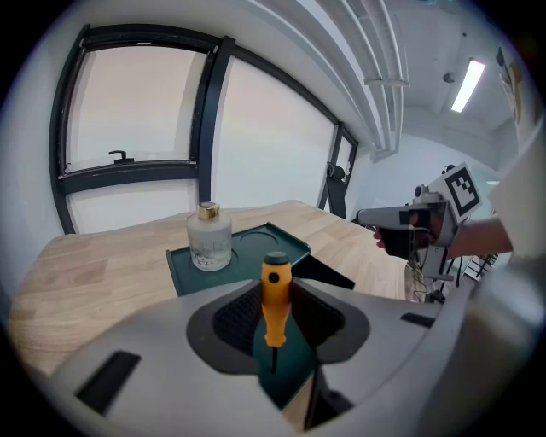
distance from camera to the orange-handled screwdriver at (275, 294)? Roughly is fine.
4 in
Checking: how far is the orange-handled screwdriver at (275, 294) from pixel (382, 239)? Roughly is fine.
8 in
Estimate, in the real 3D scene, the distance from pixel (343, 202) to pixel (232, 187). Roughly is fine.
42 in
